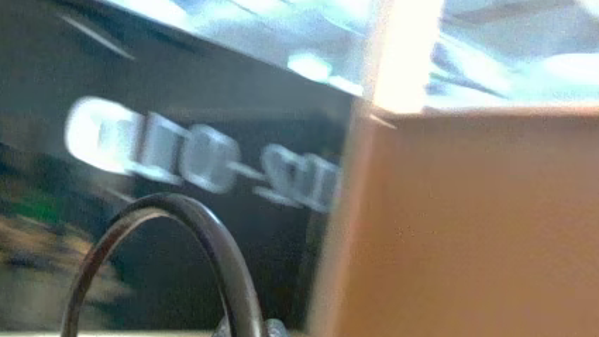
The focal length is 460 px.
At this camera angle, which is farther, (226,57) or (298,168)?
(298,168)

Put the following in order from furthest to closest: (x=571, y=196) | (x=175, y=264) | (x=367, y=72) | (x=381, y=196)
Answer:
(x=367, y=72) → (x=381, y=196) → (x=175, y=264) → (x=571, y=196)

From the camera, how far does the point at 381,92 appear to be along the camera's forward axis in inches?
32.83

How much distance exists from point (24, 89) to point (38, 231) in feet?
0.59

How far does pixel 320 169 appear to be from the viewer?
2.665 ft

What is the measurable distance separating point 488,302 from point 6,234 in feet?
2.02

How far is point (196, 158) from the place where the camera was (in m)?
0.68

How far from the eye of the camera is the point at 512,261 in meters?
0.59

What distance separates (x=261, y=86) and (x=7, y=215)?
407 millimetres

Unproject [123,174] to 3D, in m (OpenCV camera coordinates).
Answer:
(-0.245, 0.008, 0.614)

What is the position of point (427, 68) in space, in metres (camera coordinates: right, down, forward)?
(0.246, -0.194, 0.919)

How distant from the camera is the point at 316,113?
799mm

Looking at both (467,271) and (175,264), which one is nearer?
(467,271)

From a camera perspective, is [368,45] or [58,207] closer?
[58,207]

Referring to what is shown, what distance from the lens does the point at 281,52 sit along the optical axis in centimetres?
76.8

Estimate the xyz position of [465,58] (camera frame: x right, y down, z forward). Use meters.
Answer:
(0.352, -0.234, 1.017)

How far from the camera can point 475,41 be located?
1.04m

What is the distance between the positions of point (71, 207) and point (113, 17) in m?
0.26

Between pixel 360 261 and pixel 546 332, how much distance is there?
28.3 centimetres

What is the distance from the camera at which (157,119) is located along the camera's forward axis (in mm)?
637

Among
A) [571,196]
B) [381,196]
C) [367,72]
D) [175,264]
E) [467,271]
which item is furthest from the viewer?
[367,72]

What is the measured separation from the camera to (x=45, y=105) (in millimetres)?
553

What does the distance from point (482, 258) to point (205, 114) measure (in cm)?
43.4
